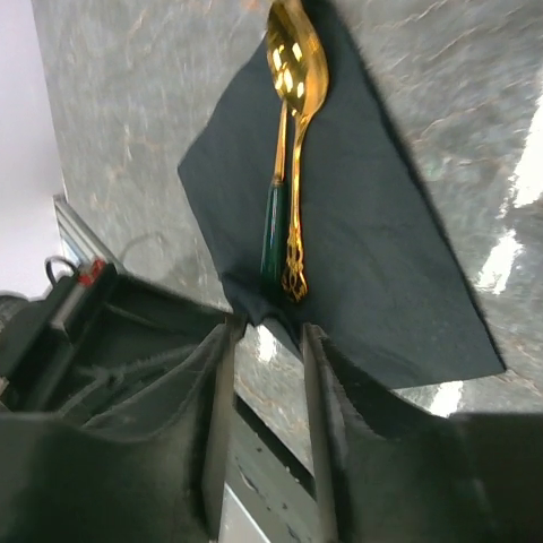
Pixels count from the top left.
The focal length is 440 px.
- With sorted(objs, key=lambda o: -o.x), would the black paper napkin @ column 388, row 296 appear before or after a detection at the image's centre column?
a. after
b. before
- b.
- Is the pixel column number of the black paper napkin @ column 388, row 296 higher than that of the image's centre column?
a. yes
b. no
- a.
